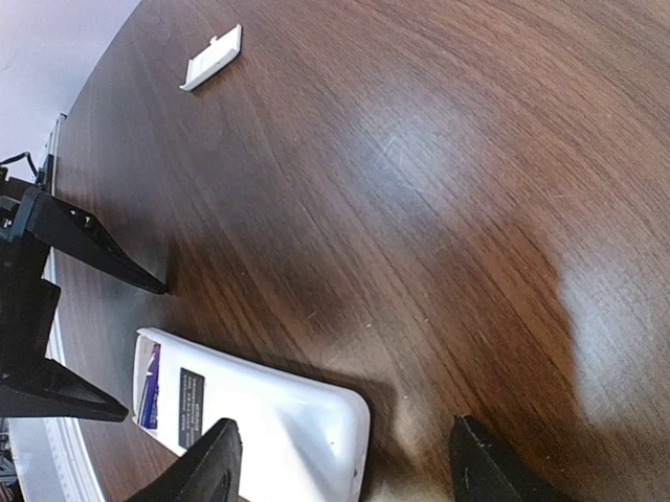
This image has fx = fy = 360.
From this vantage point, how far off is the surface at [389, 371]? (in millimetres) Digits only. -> 110
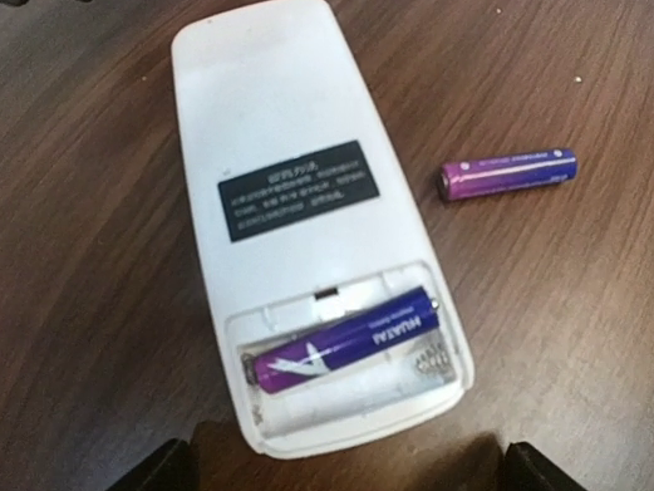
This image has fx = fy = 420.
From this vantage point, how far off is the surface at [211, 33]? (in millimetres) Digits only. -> 120
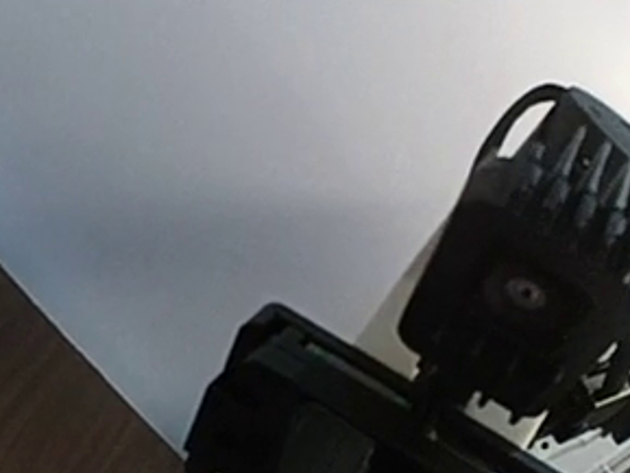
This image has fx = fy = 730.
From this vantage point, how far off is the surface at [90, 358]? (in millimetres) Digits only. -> 730
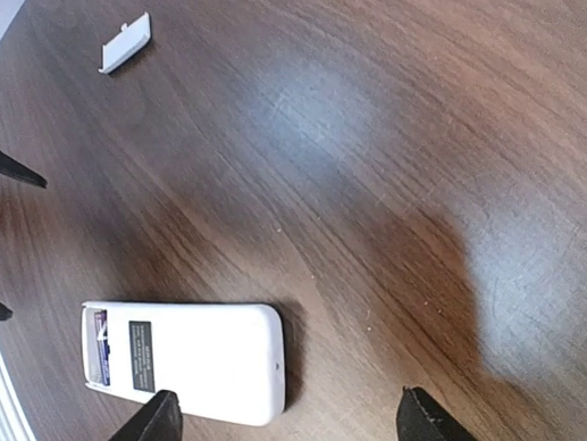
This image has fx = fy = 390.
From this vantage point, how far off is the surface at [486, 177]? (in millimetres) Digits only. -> 142
